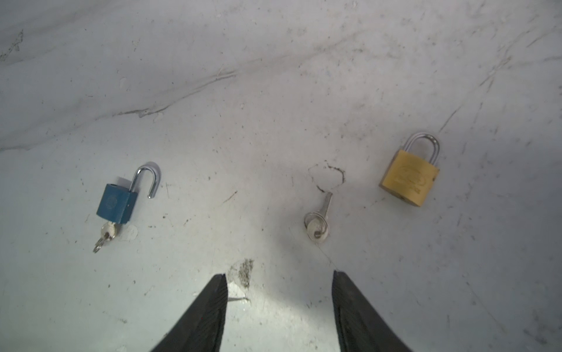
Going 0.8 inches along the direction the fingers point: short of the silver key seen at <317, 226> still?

yes

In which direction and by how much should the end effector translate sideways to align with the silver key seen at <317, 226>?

right 1.1 inches

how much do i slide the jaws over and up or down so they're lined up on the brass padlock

right 3.2 inches and up 1.3 inches

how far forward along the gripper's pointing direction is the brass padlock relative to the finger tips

1.7 inches

